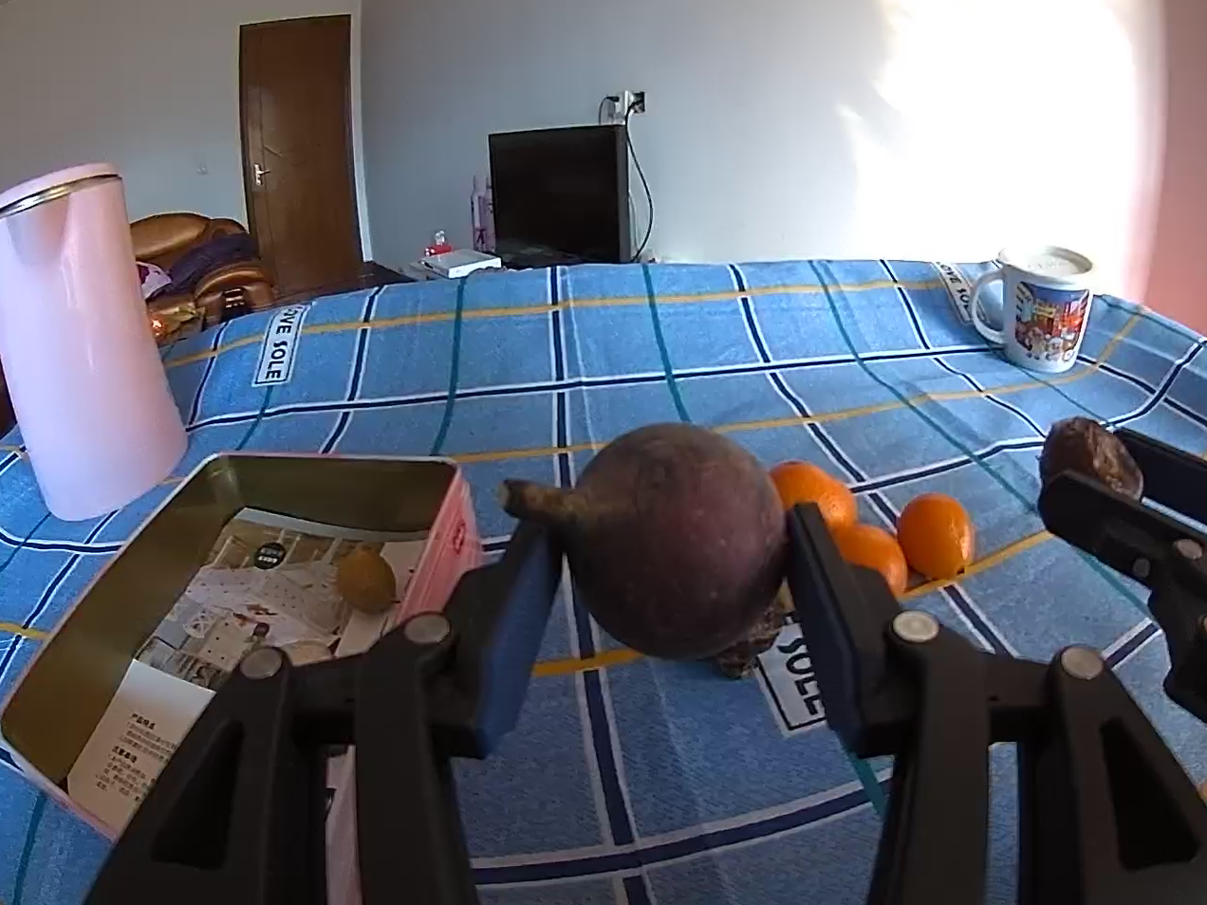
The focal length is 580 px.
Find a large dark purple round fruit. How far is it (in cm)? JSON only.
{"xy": [669, 527], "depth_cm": 10.0}
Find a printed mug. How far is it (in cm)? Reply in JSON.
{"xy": [1049, 297], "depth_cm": 40.5}
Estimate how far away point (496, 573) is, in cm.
9.2
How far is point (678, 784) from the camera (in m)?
0.14
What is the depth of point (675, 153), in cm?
164.3
